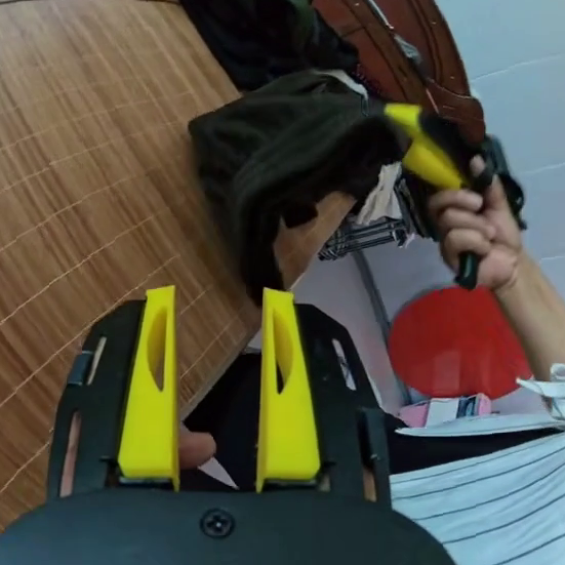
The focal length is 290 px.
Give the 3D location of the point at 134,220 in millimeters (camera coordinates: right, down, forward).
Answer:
(-218, -96, 389)

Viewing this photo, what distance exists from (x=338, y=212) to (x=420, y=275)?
174.2 cm

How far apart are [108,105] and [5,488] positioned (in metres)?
0.596

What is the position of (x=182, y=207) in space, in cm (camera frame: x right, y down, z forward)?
(-16.7, -13.0, 46.1)

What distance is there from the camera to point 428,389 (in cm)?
296.2

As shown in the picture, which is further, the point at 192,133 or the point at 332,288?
the point at 332,288

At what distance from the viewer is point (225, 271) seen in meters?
0.508

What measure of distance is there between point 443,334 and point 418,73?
2105 mm

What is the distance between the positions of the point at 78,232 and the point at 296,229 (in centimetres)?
48.9

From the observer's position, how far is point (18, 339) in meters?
0.242

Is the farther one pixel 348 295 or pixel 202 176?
pixel 348 295

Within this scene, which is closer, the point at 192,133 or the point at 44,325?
the point at 44,325

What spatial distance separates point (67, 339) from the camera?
289mm

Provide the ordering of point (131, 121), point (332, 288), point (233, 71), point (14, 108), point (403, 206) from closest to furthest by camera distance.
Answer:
point (14, 108), point (131, 121), point (233, 71), point (403, 206), point (332, 288)

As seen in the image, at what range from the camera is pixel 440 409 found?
108.72 inches

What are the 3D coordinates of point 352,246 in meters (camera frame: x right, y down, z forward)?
(0.496, -0.252, 2.029)

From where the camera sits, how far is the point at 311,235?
0.744 metres

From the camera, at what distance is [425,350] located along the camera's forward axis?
8.715ft

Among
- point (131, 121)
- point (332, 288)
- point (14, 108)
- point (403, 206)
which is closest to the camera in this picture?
point (14, 108)

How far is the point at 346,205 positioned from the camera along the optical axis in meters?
0.948

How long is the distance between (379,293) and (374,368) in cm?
68.3

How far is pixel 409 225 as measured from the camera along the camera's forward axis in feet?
4.914

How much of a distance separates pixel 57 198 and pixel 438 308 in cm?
267.3
